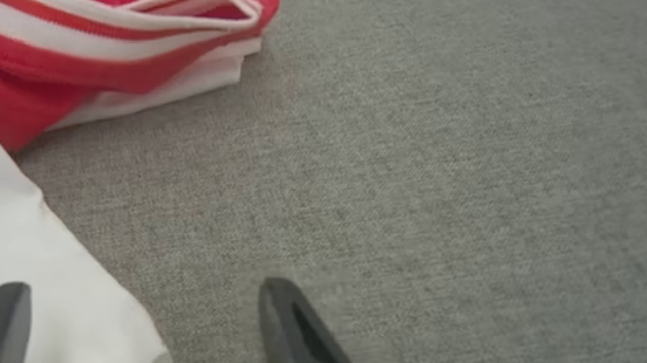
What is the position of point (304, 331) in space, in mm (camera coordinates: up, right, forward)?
(-24, -3, 95)

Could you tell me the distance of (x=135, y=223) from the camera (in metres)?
0.138

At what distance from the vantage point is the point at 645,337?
13.0 cm

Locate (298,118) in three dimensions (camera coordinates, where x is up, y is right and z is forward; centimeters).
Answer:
(1.8, -0.8, 17.2)

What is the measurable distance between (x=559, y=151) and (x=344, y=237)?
63 mm

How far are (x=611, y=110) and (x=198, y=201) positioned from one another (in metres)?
0.115

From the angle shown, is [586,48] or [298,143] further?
[586,48]

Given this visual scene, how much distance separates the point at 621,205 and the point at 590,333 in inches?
1.54

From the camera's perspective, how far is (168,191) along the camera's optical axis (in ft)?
0.483

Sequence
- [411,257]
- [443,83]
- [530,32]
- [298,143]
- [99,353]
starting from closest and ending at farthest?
[99,353] → [411,257] → [298,143] → [443,83] → [530,32]

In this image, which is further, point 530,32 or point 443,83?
point 530,32

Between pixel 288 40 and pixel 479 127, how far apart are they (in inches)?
2.74

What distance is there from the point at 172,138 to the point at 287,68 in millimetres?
47

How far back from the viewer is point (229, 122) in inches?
6.65

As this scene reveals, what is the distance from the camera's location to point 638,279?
140mm

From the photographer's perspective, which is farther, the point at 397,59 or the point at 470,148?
the point at 397,59

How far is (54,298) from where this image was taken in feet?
0.383

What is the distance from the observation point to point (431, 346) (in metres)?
0.123

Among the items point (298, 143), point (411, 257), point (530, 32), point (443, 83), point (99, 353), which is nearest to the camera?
point (99, 353)

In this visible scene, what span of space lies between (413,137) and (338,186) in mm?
28

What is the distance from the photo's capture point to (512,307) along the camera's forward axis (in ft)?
0.432

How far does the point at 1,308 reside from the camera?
8.3 centimetres

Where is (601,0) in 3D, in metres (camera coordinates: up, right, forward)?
(0.061, 0.092, 0.234)
